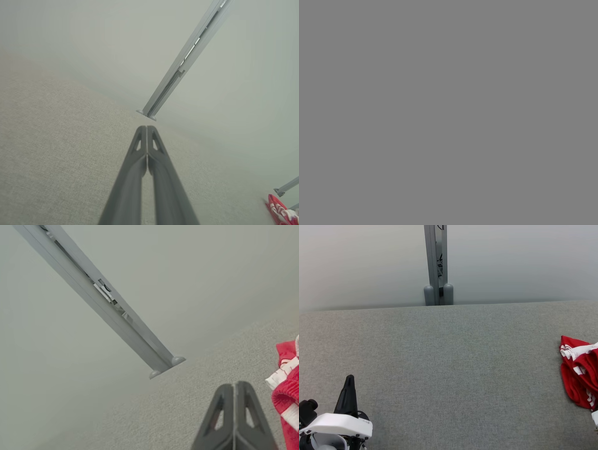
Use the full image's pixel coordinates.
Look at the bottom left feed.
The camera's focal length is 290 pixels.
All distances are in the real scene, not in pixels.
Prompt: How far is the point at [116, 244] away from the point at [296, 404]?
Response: 61.7 centimetres

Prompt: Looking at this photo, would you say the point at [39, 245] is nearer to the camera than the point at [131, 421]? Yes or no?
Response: No

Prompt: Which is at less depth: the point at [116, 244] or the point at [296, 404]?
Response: The point at [296, 404]

